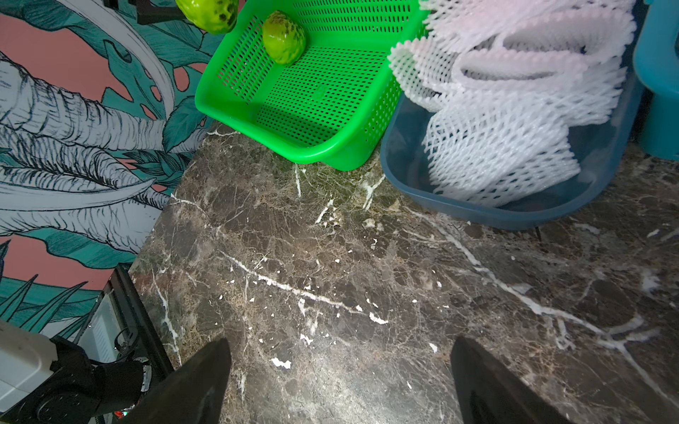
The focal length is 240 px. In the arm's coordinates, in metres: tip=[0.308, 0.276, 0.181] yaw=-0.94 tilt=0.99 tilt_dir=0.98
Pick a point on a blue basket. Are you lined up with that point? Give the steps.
Blue basket: at (597, 142)
Where the gripper would land, going straight down: (416, 345)
Error right in the image ≈ 0.154 m
Error up in the image ≈ 0.126 m
Image right, in the arm's axes = (cos(yaw), sin(yaw)) = (cos(-0.94), sin(-0.94)) = (0.590, -0.808)
Image up, in the arm's axes = (-sin(yaw), cos(yaw)) = (0.808, 0.590)
Move = error right * image right + error up * image up = 0.154 * (0.590, -0.808) + 0.126 * (0.808, 0.590) = (0.193, -0.050) m
New position = tip + move = (0.308, 0.276) + (0.193, -0.050) = (0.501, 0.226) m
Distance to move = sqrt(0.193^2 + (-0.050)^2) = 0.199 m
Lined up (within 0.02 m)? 0.199 >= 0.02, so no
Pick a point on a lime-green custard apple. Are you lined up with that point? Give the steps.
Lime-green custard apple: at (213, 15)
Where the gripper would land, going straight down: (416, 345)
Error right in the image ≈ -0.156 m
Error up in the image ≈ 0.326 m
Image right, in the arm's axes = (cos(yaw), sin(yaw)) = (cos(-0.94), sin(-0.94)) = (0.590, -0.808)
Image up, in the arm's axes = (-sin(yaw), cos(yaw)) = (0.808, 0.590)
Move = error right * image right + error up * image up = -0.156 * (0.590, -0.808) + 0.326 * (0.808, 0.590) = (0.171, 0.318) m
New position = tip + move = (0.308, 0.276) + (0.171, 0.318) = (0.479, 0.594) m
Distance to move = sqrt(0.171^2 + 0.318^2) = 0.361 m
Lined up (within 0.02 m)? 0.361 >= 0.02, so no
